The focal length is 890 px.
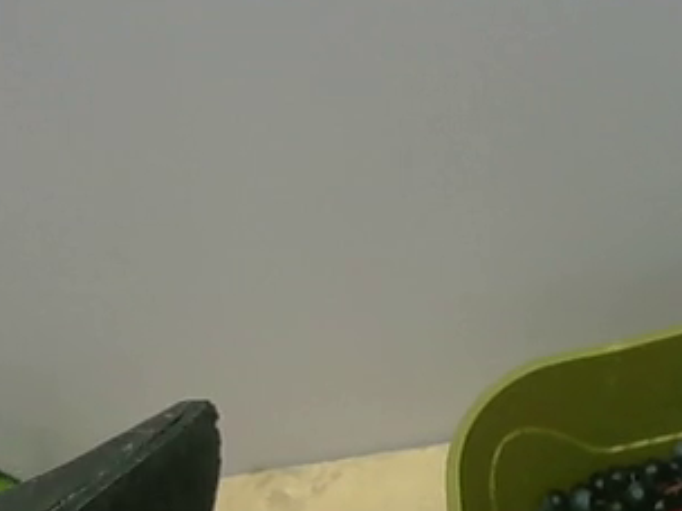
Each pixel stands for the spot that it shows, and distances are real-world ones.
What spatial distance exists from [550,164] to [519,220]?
1.89 inches

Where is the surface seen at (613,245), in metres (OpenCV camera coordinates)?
(0.177, -0.007, 0.557)

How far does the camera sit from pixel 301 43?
0.481 m

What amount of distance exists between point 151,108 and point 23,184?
109 mm

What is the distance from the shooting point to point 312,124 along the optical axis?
0.518 m

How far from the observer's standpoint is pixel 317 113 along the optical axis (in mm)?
511

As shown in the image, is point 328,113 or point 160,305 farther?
point 160,305

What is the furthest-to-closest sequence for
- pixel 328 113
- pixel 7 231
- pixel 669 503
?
pixel 7 231, pixel 669 503, pixel 328 113

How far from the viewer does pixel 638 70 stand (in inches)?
18.34

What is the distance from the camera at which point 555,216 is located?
1.788 ft

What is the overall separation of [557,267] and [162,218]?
10.12 inches

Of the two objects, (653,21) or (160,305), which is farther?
(160,305)

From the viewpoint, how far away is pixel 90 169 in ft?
1.837

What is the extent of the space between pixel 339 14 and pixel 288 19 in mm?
27

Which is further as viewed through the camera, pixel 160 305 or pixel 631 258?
pixel 160 305

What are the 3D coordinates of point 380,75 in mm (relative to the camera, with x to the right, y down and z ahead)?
(23, -98, 489)

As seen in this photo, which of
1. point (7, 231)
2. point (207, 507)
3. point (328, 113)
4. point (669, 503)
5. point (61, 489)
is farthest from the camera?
point (7, 231)

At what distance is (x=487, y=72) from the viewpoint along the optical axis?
47.9cm

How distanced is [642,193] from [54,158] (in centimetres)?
35.4

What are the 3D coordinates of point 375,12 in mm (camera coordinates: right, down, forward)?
(19, -124, 462)

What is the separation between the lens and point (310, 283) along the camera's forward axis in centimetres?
61.3

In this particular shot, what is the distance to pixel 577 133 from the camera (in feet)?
1.639

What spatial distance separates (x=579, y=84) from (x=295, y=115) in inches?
6.32
